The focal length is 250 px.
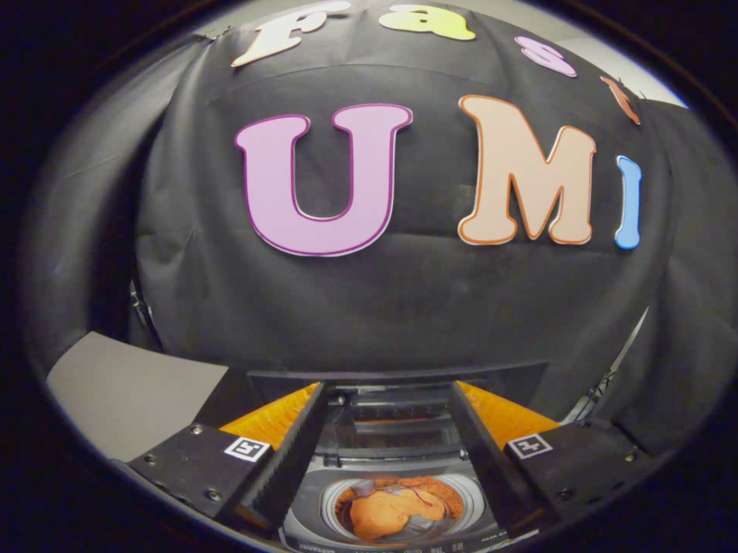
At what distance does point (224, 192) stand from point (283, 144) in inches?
6.32

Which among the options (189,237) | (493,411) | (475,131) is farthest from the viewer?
(189,237)

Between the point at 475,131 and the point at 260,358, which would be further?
the point at 260,358

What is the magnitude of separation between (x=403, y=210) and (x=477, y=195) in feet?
0.406

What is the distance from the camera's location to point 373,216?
0.394 meters

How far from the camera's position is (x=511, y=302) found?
1.475 ft

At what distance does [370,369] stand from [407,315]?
18.2 cm

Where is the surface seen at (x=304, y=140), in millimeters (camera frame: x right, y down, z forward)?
(-115, -264, 359)

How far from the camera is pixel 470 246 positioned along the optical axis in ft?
1.337

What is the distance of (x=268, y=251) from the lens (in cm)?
44.6

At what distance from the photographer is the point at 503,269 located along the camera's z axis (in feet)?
1.382

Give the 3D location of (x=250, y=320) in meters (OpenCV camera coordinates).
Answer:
(-0.263, 0.108, 0.508)

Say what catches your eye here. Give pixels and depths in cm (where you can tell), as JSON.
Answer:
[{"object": "lid", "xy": [393, 427]}, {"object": "dark cloth wall", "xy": [389, 307], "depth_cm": 46.9}, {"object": "washing machine", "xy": [389, 537]}]

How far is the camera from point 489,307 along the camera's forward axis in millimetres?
457

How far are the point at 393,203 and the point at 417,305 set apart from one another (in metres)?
0.216

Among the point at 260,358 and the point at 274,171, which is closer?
the point at 274,171

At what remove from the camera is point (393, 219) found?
40.1cm

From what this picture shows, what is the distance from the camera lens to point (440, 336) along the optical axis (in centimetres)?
49.0
